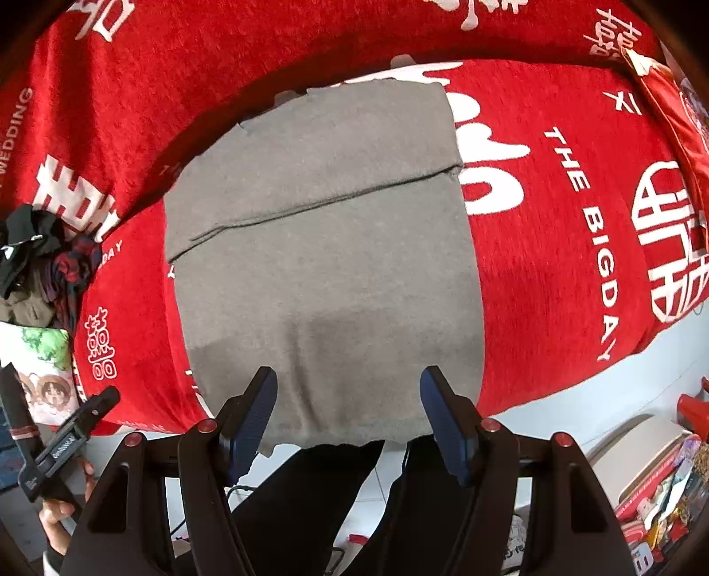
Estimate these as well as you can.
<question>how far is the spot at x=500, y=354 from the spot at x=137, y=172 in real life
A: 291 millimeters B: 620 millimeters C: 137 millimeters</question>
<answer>B</answer>
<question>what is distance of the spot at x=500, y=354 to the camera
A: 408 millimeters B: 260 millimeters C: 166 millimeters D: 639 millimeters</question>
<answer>B</answer>
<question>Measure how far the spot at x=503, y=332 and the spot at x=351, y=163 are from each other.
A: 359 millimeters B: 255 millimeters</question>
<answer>B</answer>
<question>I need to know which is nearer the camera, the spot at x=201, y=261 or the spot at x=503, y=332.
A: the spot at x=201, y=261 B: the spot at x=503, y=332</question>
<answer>B</answer>
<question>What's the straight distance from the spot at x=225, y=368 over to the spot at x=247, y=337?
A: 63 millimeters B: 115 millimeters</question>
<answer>A</answer>
